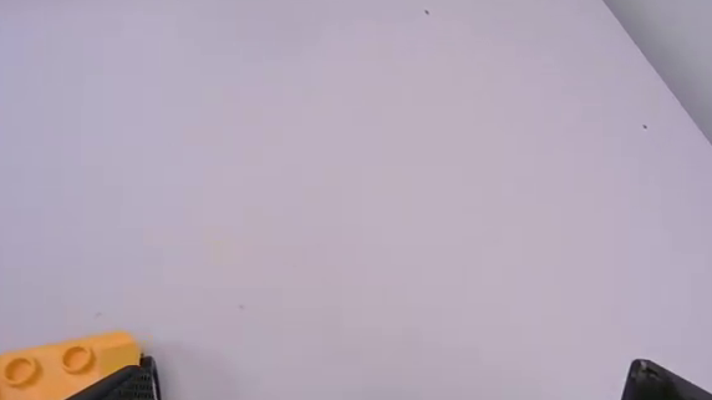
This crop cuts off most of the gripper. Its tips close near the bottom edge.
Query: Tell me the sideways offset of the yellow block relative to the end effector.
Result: left 113 millimeters
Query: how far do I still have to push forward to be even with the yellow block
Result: 43 millimeters
